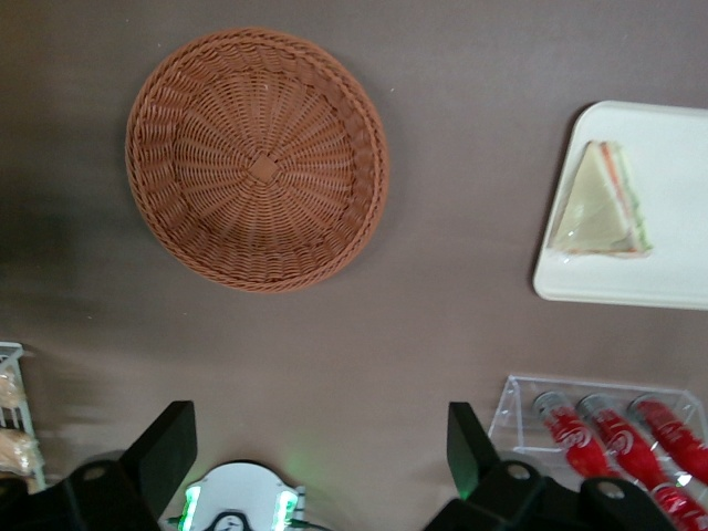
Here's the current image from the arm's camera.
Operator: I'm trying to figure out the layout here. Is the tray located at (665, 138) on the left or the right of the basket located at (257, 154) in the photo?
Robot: right
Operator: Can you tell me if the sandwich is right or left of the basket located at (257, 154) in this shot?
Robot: right
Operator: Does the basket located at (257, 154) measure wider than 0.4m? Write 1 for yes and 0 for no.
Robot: 0
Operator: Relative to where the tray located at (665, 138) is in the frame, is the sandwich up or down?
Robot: down
